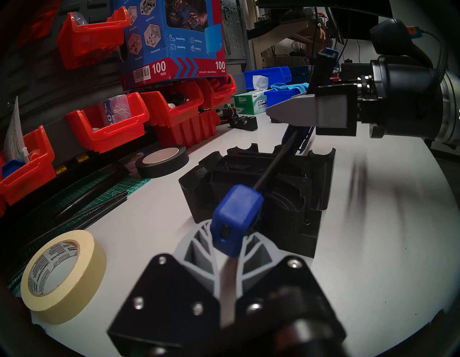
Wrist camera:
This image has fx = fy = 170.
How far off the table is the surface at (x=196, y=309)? About 71 mm
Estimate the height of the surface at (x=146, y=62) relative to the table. About 204 mm
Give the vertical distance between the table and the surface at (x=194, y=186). About 52 mm
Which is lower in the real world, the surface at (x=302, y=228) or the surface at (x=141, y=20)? The surface at (x=302, y=228)
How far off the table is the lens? About 137 mm
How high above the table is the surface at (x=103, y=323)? About 0 mm
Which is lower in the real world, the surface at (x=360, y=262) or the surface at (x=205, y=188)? The surface at (x=360, y=262)
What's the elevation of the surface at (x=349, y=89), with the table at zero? About 121 mm
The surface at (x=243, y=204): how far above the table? About 68 mm
